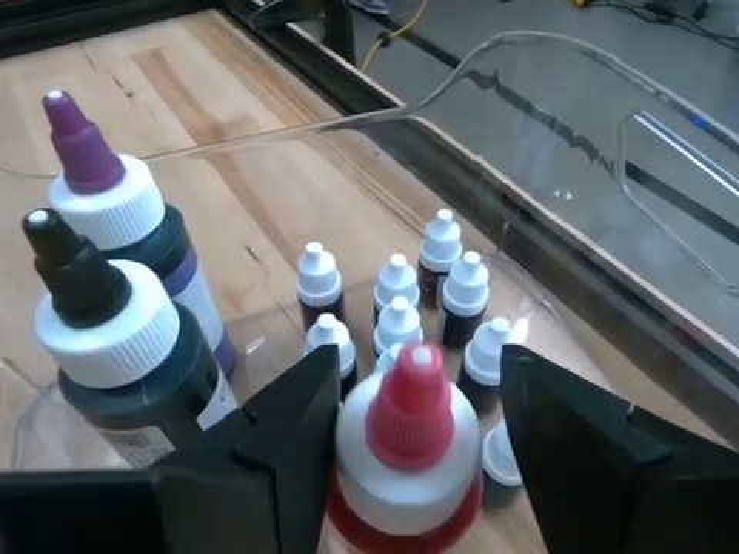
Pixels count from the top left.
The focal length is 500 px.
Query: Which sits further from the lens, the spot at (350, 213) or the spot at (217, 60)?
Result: the spot at (217, 60)
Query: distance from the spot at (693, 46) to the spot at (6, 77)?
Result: 103.3 inches
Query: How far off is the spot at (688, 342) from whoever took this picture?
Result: 7.8 inches
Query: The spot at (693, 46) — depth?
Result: 85.2 inches
